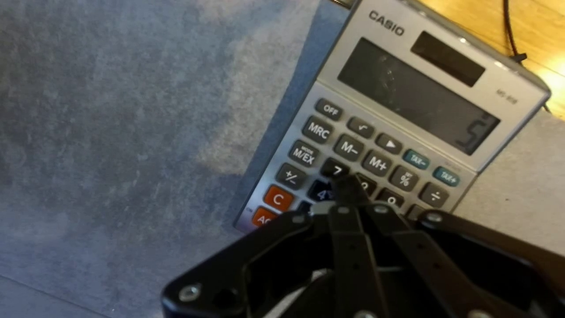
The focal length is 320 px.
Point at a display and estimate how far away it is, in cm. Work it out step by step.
Position in the image: (375, 73)
Edge pixels: (349, 57), (484, 138)
Size in the image = sqrt((484 - 349)**2 + (138 - 57)**2) = 157 px
True size ~ 8.3 cm
Depth = focal length * true size / size in the image = 320 * 8.3 / 157 = 16.9 cm
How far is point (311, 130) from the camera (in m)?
0.17
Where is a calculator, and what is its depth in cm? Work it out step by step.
Position in the image: (418, 104)
Edge pixels: (302, 101), (466, 191)
Size in the image = sqrt((466 - 302)**2 + (191 - 101)**2) = 187 px
True size ~ 10.2 cm
Depth = focal length * true size / size in the image = 320 * 10.2 / 187 = 17.5 cm
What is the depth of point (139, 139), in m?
0.18
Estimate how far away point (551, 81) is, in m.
1.00
